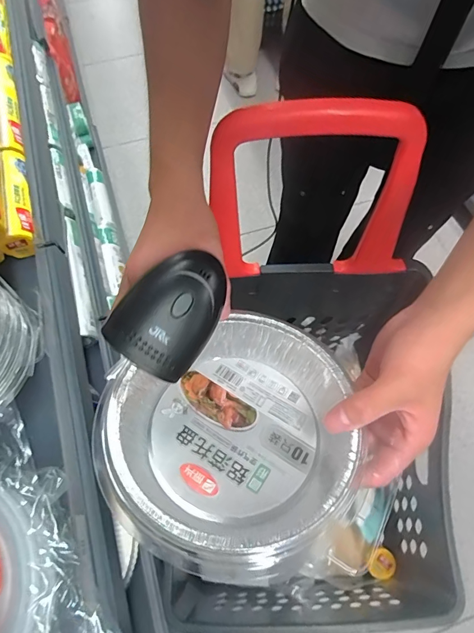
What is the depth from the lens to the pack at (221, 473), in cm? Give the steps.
Edge pixels: (238, 313), (238, 585)
Physical span across the view ~ 20.6 cm
Apparent span = 585 - 313 = 272 px
Focal length ~ 380 px
Distance from the camera = focal length * physical span / apparent span = 380 * 20.6 / 272 = 28.8 cm
